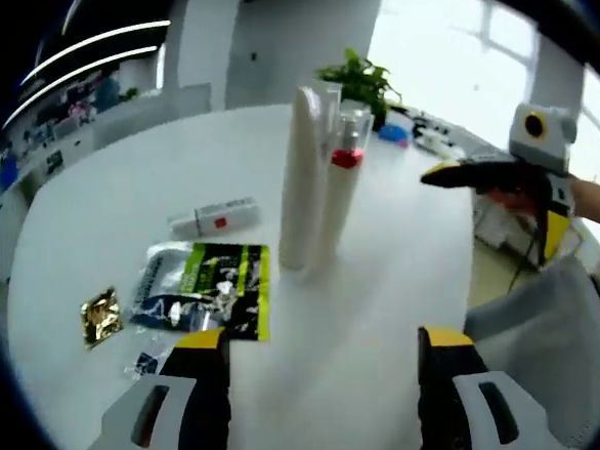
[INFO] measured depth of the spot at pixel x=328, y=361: 159 mm
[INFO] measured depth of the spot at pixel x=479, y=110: 1319 mm
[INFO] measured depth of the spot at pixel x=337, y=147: 176 mm
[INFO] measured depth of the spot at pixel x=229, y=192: 349 mm
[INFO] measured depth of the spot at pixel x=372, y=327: 188 mm
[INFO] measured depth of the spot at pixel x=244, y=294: 203 mm
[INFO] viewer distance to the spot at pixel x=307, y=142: 124 mm
